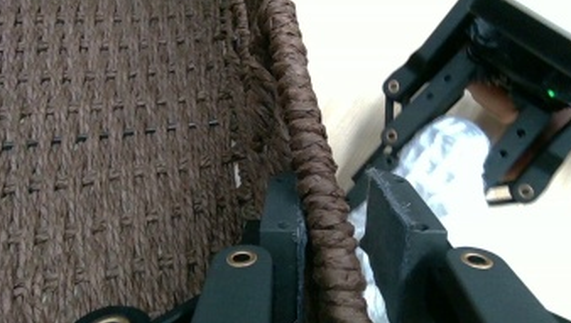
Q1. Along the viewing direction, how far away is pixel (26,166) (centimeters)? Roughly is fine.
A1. 20

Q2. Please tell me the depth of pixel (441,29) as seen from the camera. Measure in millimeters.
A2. 167

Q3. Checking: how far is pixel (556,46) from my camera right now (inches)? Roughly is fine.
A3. 5

